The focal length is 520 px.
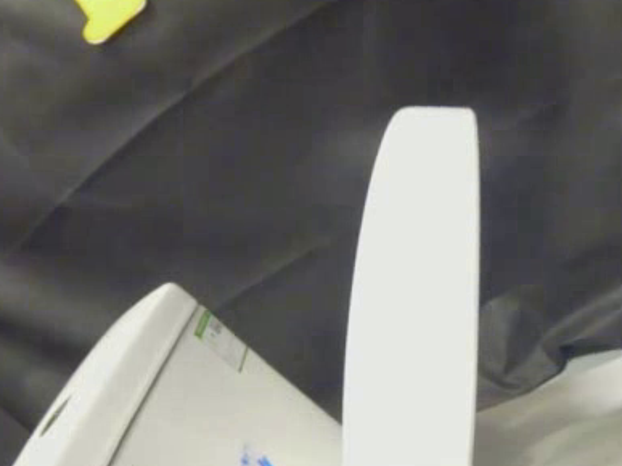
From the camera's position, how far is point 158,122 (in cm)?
88.9

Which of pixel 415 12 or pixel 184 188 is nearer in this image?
pixel 415 12

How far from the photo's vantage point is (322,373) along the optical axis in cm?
116.4

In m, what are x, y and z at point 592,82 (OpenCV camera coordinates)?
(0.458, -0.326, 0.776)

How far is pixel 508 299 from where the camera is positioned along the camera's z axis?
3.349 ft

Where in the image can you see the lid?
[412, 323]

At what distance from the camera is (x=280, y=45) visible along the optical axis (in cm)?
82.0

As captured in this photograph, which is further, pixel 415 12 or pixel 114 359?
pixel 415 12

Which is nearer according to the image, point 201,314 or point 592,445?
point 592,445

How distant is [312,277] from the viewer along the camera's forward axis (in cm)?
104.0

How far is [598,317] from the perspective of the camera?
928 mm

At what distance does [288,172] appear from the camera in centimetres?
93.2

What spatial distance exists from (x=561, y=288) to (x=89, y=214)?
38.37 inches

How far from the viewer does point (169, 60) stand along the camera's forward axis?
835mm

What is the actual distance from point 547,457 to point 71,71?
1.000 m

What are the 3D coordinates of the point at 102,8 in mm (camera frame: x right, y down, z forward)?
(-405, -473, 783)

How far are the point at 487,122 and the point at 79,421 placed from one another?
0.794m

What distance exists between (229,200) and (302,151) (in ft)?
0.561
